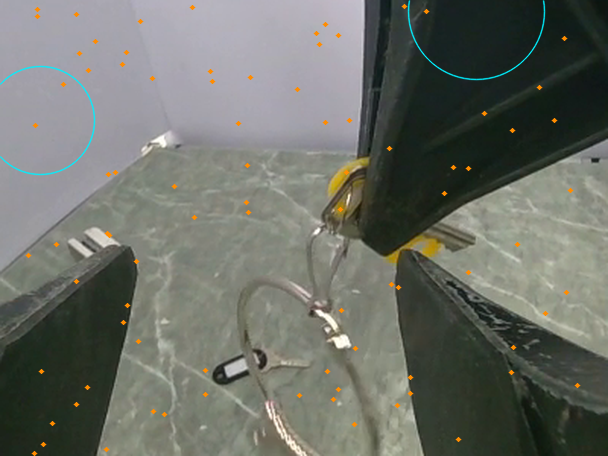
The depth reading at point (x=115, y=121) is 0.874 m.
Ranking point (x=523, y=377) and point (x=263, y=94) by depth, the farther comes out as point (x=263, y=94).
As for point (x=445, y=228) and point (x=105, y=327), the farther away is point (x=445, y=228).
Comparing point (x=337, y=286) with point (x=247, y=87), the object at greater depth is point (x=247, y=87).
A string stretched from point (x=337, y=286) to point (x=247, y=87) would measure 0.410 m.
